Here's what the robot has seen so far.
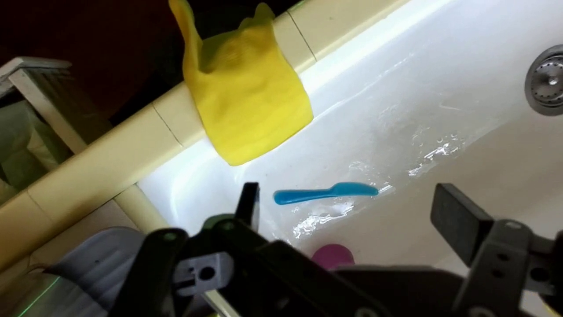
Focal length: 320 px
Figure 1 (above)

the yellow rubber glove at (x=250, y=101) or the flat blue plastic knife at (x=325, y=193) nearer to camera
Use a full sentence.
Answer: Between the yellow rubber glove at (x=250, y=101) and the flat blue plastic knife at (x=325, y=193), the lens is nearest to the yellow rubber glove.
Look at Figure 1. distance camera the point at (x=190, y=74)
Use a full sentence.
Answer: Seen from the camera, the point at (x=190, y=74) lies at a depth of 29.9 cm.
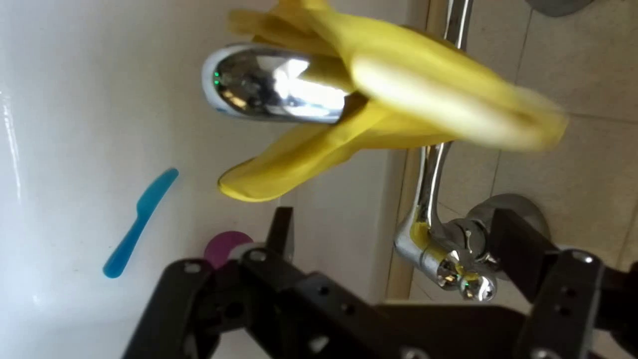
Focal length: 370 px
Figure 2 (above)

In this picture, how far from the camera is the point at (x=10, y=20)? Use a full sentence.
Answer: The estimated depth of the point at (x=10, y=20) from the camera is 38.9 cm.
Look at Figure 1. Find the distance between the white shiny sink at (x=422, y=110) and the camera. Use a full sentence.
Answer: The white shiny sink at (x=422, y=110) is at a depth of 51.8 cm.
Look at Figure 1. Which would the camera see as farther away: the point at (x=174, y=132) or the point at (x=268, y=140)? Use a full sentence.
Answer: Of the pair the point at (x=174, y=132) and the point at (x=268, y=140), the one farther out is the point at (x=268, y=140).
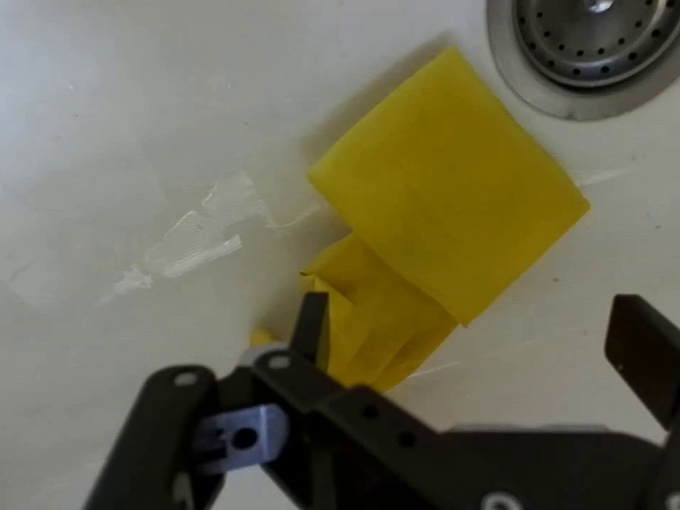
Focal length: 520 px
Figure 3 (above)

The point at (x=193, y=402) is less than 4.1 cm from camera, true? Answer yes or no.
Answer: no
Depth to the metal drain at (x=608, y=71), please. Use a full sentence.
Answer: The z-distance from the camera to the metal drain at (x=608, y=71) is 25.4 cm.
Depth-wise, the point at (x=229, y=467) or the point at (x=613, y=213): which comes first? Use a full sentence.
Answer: In the comparison between the point at (x=229, y=467) and the point at (x=613, y=213), the closer to the camera is the point at (x=229, y=467).
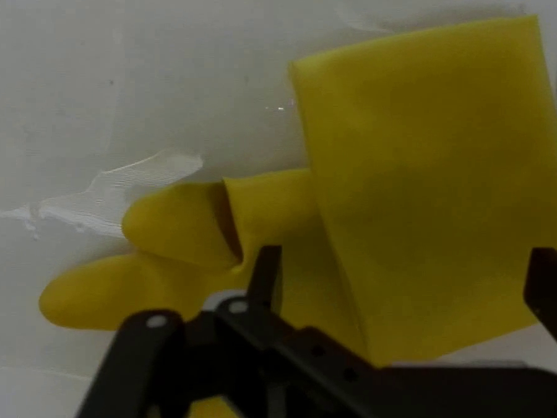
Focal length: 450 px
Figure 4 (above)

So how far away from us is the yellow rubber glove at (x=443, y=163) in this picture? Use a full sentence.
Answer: The camera sees the yellow rubber glove at (x=443, y=163) at a depth of 15.4 cm.
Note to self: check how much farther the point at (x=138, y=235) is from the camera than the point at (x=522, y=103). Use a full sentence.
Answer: The camera's distance to the point at (x=138, y=235) is greater than its distance to the point at (x=522, y=103) by 2.7 cm.
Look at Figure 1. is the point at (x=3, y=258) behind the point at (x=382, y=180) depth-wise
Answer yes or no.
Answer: no
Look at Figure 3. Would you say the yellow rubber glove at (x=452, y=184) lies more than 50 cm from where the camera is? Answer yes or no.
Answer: no
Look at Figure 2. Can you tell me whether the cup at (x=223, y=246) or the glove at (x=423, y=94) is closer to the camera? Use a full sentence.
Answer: When the cup at (x=223, y=246) and the glove at (x=423, y=94) are compared by distance to the camera, the closer is the glove.
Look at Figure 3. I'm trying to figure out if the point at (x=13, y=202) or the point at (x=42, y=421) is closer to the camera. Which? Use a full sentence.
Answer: Out of the point at (x=13, y=202) and the point at (x=42, y=421), closest to the camera is the point at (x=13, y=202).
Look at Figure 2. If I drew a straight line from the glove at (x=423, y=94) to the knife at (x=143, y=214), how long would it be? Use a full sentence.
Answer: distance from the glove at (x=423, y=94) to the knife at (x=143, y=214) is roughly 46.3 cm
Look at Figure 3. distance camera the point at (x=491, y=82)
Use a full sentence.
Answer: Along the camera's viewing axis, the point at (x=491, y=82) is 25.6 cm out.
